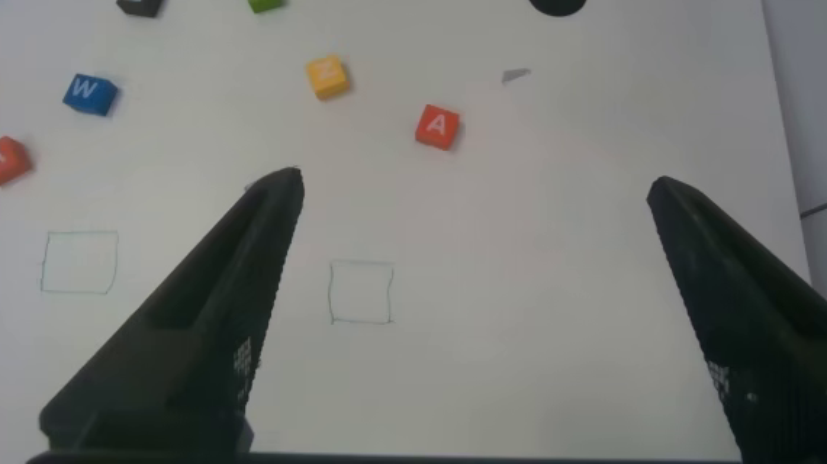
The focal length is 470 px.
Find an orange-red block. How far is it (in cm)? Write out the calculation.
Pixel: (437, 129)
Edges: (419, 121), (456, 133)
Apparent span = √((456 − 419)² + (133 − 121)²) = 39 px
Physical span ≈ 3.3 cm
Depth = focal length × physical span / apparent span = 470 × 3.3 / 39 = 39.8 cm
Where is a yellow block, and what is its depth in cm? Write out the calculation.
Pixel: (324, 70)
Edges: (320, 60), (334, 94)
Apparent span = √((334 − 320)² + (94 − 60)²) = 37 px
Physical span ≈ 3.4 cm
Depth = focal length × physical span / apparent span = 470 × 3.4 / 37 = 43.2 cm
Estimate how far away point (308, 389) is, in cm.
35.2
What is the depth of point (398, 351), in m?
0.36
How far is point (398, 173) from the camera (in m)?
0.40
